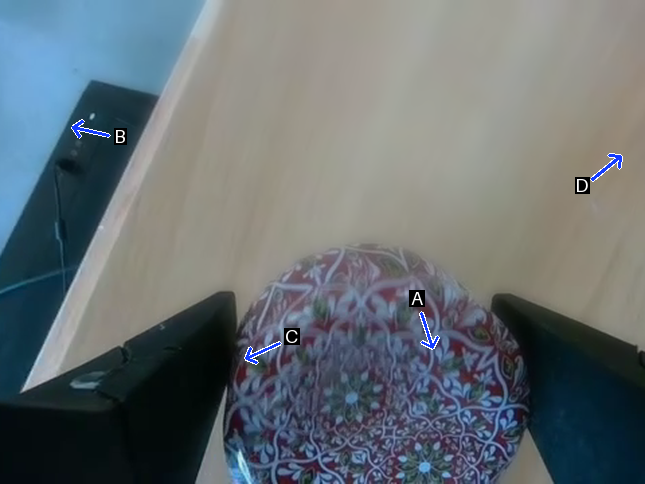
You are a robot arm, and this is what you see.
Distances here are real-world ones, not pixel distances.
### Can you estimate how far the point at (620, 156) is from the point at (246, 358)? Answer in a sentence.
The segment joining the point at (246, 358) and the point at (620, 156) has a length of 13.3 cm.

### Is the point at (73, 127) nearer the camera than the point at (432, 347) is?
Nope

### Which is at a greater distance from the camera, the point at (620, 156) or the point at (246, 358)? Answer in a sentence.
Of the point at (620, 156) and the point at (246, 358), the one sitting further away is the point at (620, 156).

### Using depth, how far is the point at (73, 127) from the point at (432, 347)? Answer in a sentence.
The segment joining the point at (73, 127) and the point at (432, 347) has a length of 65.3 cm.

